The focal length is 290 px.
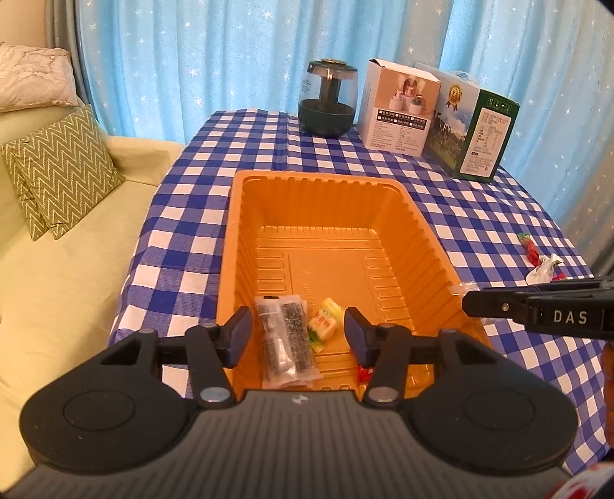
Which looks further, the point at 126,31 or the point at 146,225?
the point at 126,31

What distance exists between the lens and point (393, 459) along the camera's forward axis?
0.04 m

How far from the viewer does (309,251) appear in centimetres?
33.6

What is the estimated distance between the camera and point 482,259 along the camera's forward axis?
0.36 m

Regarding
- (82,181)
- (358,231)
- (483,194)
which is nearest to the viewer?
(358,231)

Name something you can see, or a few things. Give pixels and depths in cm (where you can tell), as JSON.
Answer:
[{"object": "red candy", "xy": [367, 371]}, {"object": "dark snack packet", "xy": [286, 342], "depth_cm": 22.7}, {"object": "dark glass jar", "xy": [327, 104]}, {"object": "orange tray", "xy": [319, 179], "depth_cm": 33.6}, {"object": "yellow-green candy", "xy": [325, 323], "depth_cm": 25.2}, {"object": "green box", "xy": [476, 134], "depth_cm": 46.0}]

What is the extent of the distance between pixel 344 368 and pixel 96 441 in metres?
0.23

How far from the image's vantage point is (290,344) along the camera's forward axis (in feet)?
0.74

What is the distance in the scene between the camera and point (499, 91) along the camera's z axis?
61.2 centimetres

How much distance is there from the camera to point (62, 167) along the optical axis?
70.5 centimetres

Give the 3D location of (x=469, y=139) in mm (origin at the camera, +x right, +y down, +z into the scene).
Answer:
(337, -205, 468)

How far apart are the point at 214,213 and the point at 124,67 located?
979 millimetres

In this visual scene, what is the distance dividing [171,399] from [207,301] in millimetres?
226

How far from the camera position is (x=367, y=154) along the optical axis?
0.55 m

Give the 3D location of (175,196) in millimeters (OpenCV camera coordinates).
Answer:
(-178, -67, 383)

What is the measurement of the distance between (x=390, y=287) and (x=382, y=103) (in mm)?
391

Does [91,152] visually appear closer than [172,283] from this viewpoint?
No

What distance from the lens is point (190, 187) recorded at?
40.1 cm
